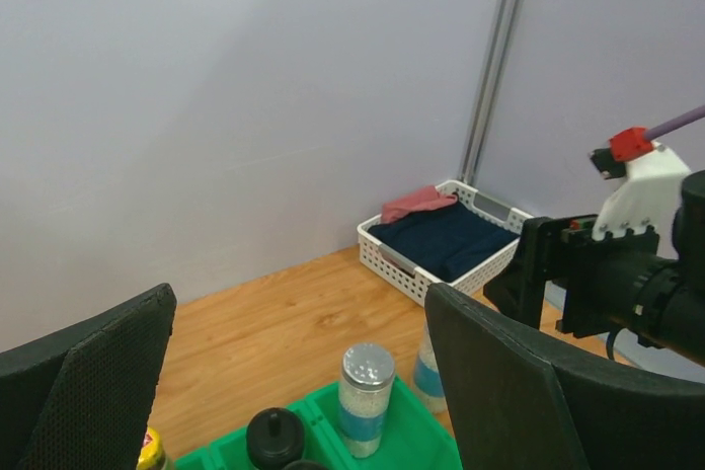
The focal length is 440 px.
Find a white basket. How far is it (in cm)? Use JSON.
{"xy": [384, 261], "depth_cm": 78.0}
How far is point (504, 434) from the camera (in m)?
0.10
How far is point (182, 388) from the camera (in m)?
0.63
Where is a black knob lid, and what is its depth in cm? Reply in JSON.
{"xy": [273, 429], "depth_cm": 44.5}
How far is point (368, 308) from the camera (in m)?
0.75
